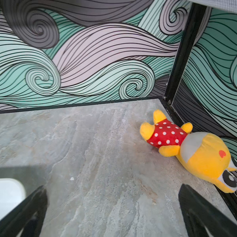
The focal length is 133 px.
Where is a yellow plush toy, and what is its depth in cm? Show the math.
Location: (195, 151)
Edge pixels: (183, 166), (203, 131)
Size in the image = sqrt((203 - 183)^2 + (166 - 131)^2) = 40 px
Physical size ≈ 8.5 cm
Depth = focal length * physical size / size in the image = 133 * 8.5 / 40 = 28.3 cm
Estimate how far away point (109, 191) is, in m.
0.29
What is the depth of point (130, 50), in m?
0.46
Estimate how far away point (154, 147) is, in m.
0.37
